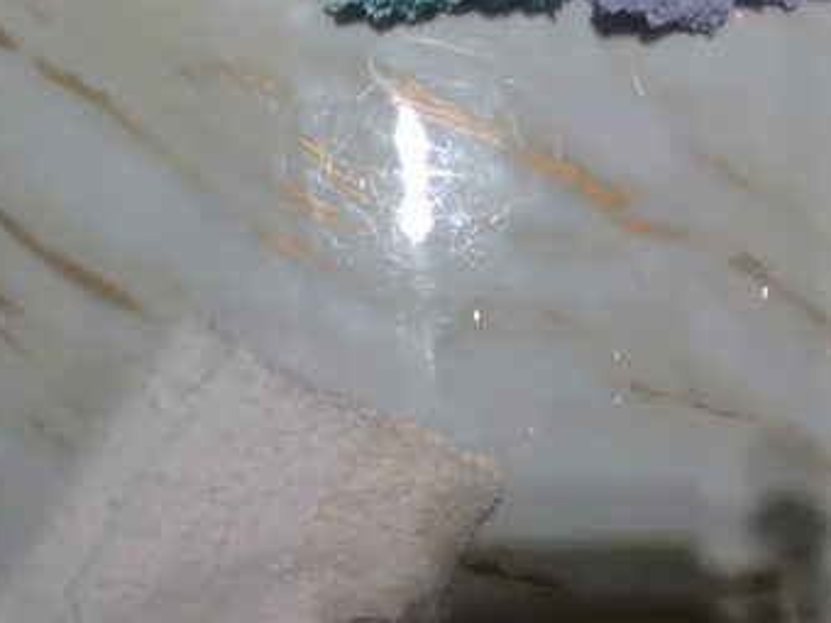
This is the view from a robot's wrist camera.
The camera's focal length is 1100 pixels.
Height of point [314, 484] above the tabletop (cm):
6.7
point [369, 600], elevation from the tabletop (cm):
4.7
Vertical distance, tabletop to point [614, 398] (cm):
0.0
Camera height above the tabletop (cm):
42.7
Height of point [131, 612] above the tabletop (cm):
7.4
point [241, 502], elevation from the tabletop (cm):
7.2
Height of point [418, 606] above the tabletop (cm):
3.8
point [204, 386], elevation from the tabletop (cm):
8.1
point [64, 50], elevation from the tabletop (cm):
0.0
